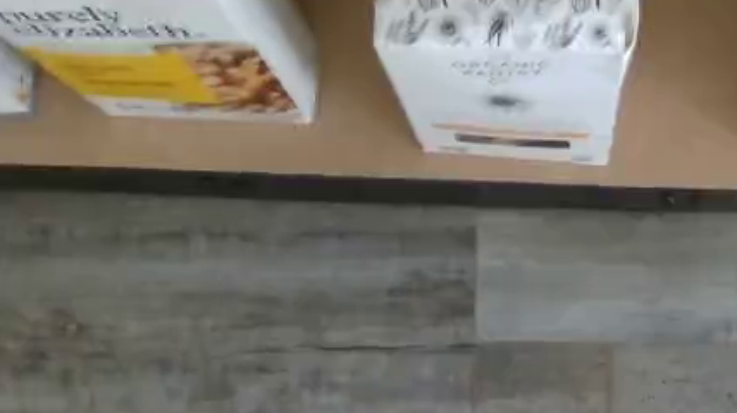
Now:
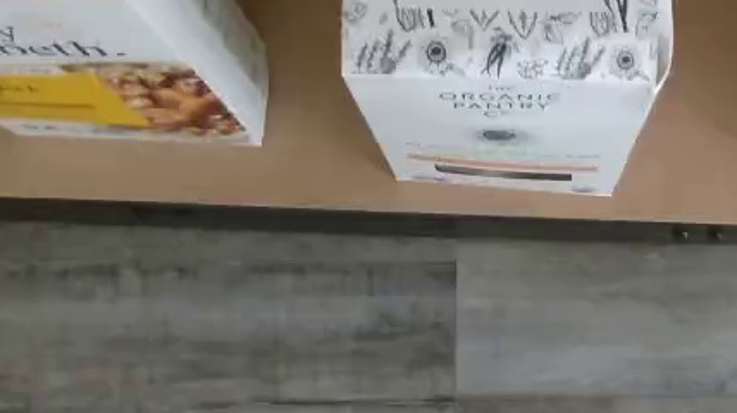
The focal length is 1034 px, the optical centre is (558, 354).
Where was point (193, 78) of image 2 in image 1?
[256, 57]
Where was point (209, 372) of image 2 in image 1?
[264, 322]
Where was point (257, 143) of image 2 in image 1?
[308, 120]
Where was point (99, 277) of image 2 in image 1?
[173, 241]
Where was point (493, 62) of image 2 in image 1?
[493, 35]
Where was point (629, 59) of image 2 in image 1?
[602, 31]
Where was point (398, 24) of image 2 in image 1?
[419, 6]
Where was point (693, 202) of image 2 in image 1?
[677, 169]
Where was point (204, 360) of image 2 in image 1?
[260, 312]
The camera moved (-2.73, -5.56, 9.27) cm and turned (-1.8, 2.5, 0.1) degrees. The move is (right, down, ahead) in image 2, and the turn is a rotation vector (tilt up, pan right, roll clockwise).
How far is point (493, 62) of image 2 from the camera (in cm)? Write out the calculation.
Match in image 1: (493, 35)
Lens distortion: small
With the camera's turn undone = (493, 35) rotated by (1.8, -2.5, -0.1) degrees = (446, -2)
Parallax in y = -2 - 62 = -64 px
Pixels from centre = -2 - 354 = -356 px
Depth = (focal length * move down - pixels from centre * move ahead) / parallax = (1034 * (-5.56) - (-356) * 9.27) / (-64) = (-5749.04 - (-3300.12)) / (-64) = -2448.92 / (-64) = 38.3 cm
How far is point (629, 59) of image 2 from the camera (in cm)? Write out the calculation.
Match in image 1: (602, 31)
Lens distortion: small
With the camera's turn undone = (602, 31) rotated by (1.8, -2.5, -0.1) degrees = (556, -5)
Parallax in x = 556 - 629 = -73 px
Pixels from centre = 556 - 558 = -2 px
Depth = (focal length * move right - pixels from centre * move ahead) / parallax = (1034 * (-2.73) - (-2) * 9.27) / (-73) = (-2822.82 - (-18.54)) / (-73) = -2804.28 / (-73) = 38.4 cm
